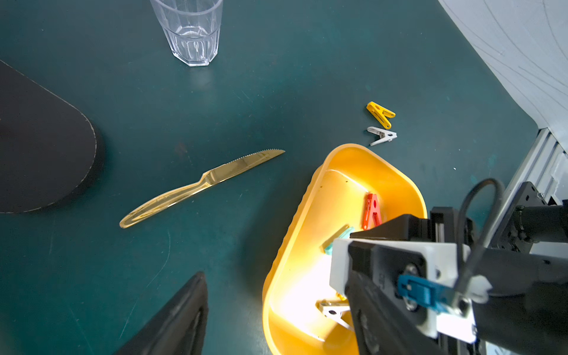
Q1. The yellow clothespin @ (375, 109): lateral and vertical shift needed to align the TCP?
A) left: 168 mm and down: 25 mm
B) left: 168 mm and up: 25 mm
C) right: 168 mm and down: 25 mm
D) right: 168 mm and up: 25 mm
A1. D

Q2. What's the remaining forward stroke to the grey plastic clothespin @ (385, 135)?
A) 160 mm
B) 278 mm
A2. B

Q3. Distance the end effector must still advance to draw level with the shallow yellow plastic storage box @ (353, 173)?
A) 349 mm
B) 212 mm
A3. B

Q4. Would the gripper still be short of the yellow clothespin @ (375, 109) after advancing 600 mm in the direction it points?
A) Yes
B) No
A4. B

Q5. How much left-right adjustment before the fingers are lined up with the shallow yellow plastic storage box?
A) right: 112 mm
B) left: 112 mm
A5. A

